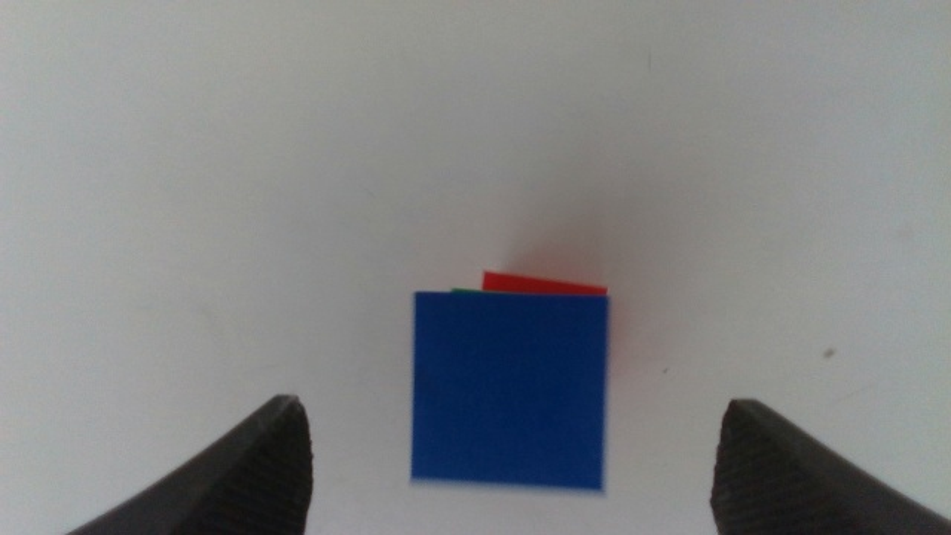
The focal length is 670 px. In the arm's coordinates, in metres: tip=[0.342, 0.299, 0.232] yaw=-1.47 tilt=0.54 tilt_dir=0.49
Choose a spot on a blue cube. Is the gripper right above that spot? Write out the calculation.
Blue cube: pixel (511, 390)
Going straight down, the gripper lands at: (554, 415)
Offset right in the picture ≈ -0.010 m
Offset up in the picture ≈ 0.006 m
Picture right, in the arm's axes = (cos(yaw), sin(yaw)) = (cos(-1.47), sin(-1.47)) = (0.101, -0.995)
Picture up, in the arm's axes = (-sin(yaw), cos(yaw)) = (0.995, 0.101)
Move = offset right * picture right + offset up * picture up = -0.010 * (0.101, -0.995) + 0.006 * (0.995, 0.101) = (0.005, 0.011) m
New position = tip + move = (0.342, 0.299) + (0.005, 0.011) = (0.347, 0.310) m
Distance to move = sqrt(0.005^2 + 0.011^2) = 0.012 m
Lined up (within 0.02 m)? 0.012 < 0.02, so yes
